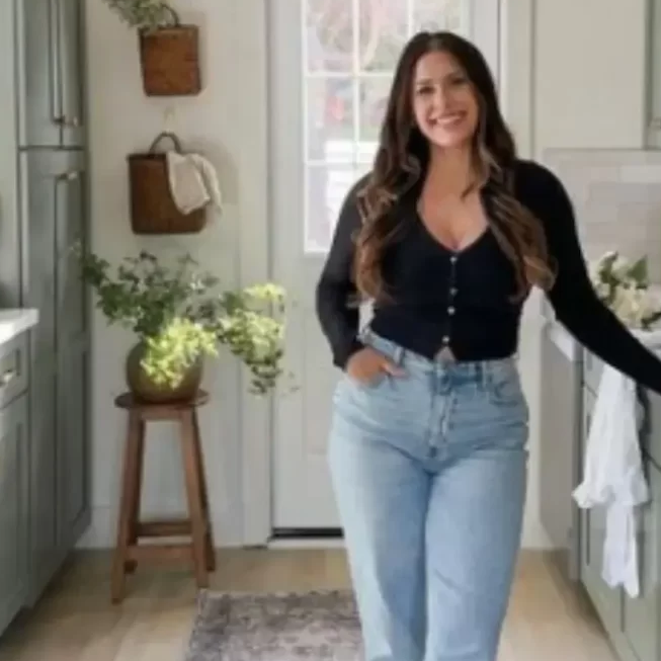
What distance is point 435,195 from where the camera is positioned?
106 inches

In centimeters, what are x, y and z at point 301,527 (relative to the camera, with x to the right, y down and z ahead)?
(-9, 63, 508)

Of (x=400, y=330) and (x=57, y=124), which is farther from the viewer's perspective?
(x=57, y=124)

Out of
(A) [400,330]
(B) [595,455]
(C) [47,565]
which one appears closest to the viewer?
(A) [400,330]

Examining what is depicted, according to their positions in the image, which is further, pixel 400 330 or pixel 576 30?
pixel 576 30

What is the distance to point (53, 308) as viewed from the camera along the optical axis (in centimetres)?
436

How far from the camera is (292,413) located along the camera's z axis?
502 cm

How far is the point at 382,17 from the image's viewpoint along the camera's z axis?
4885 millimetres

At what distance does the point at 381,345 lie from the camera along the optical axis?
2.67 meters

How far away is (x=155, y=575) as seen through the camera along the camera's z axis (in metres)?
4.73

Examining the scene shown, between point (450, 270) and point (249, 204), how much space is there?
2293 mm

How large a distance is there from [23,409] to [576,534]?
150cm

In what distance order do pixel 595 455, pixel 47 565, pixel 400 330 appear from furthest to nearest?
pixel 47 565, pixel 595 455, pixel 400 330

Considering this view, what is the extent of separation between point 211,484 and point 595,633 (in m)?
1.40

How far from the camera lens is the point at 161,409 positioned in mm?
4504

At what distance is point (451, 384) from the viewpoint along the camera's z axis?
2.61 m

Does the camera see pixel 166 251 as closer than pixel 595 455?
No

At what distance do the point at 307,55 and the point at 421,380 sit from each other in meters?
2.49

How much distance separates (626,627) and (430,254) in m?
1.26

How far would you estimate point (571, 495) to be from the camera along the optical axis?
431 cm

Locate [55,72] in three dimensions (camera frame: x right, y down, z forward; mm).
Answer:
(-758, -711, 4369)

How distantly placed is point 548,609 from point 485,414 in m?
1.91

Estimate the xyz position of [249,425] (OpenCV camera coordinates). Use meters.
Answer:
(-0.25, 0.30, 4.98)
